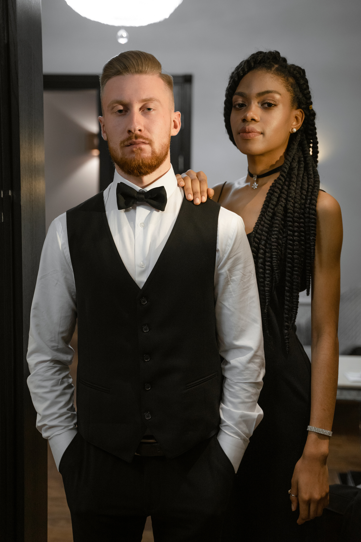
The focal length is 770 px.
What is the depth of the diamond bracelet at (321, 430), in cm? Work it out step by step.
Endpoints: (306, 427), (332, 434)
Actual size: about 6.3 cm
Size in the image = sqrt((332 - 306)^2 + (434 - 427)^2) = 27 px
Depth = focal length * actual size / size in the image = 770 * 6.3 / 27 = 179.7 cm
